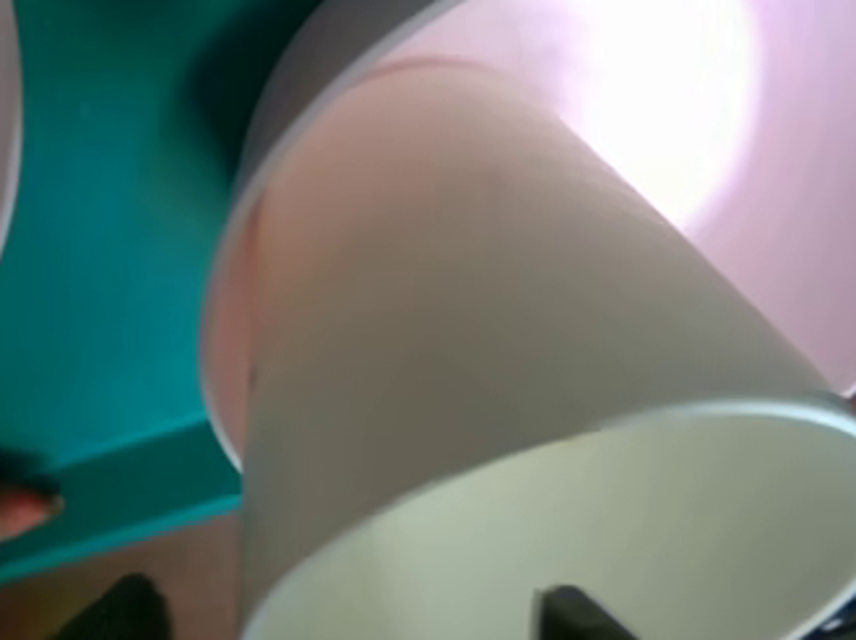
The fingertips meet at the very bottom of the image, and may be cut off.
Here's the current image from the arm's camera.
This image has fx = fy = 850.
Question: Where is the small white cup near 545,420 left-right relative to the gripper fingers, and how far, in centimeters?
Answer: Right: 1.8 cm.

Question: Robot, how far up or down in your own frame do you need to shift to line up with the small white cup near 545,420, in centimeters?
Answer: Up: 3.1 cm.

